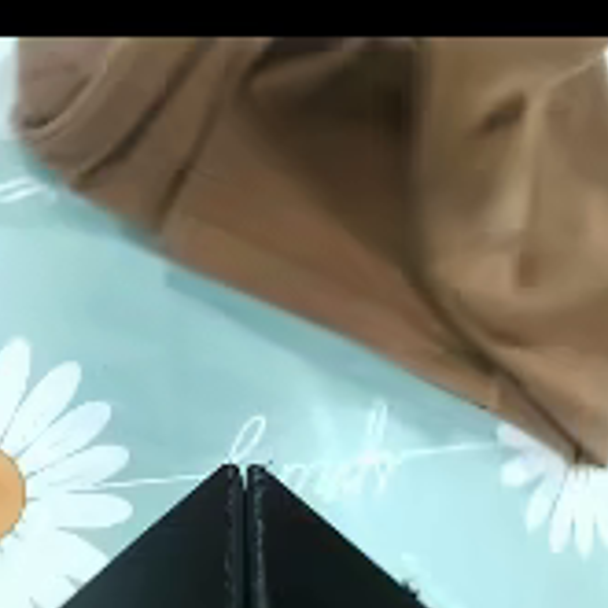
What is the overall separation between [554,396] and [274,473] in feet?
0.541

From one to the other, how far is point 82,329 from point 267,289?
0.279ft

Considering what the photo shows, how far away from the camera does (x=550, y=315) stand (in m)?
0.465

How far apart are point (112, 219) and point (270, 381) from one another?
0.096 m

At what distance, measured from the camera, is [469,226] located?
1.443ft

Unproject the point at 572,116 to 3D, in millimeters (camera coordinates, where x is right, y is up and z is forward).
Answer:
(143, 100, 488)

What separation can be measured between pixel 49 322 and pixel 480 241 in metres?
0.218

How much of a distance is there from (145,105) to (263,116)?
0.183 feet

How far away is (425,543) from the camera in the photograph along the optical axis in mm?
413

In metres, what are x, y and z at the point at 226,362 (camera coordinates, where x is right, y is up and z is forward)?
(-0.032, -0.025, 0.370)

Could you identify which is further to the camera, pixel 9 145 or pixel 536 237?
pixel 536 237

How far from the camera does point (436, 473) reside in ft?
1.385

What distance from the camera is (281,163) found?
1.307 feet

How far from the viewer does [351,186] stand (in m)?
0.416

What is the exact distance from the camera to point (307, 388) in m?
0.390

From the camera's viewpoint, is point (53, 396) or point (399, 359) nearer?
point (53, 396)

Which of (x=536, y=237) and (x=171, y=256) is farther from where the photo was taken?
(x=536, y=237)

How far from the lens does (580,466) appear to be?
0.477 m

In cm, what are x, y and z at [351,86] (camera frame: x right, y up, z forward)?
(2.2, 9.9, 41.4)

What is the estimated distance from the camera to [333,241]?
40.8cm

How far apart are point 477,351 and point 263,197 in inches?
5.31
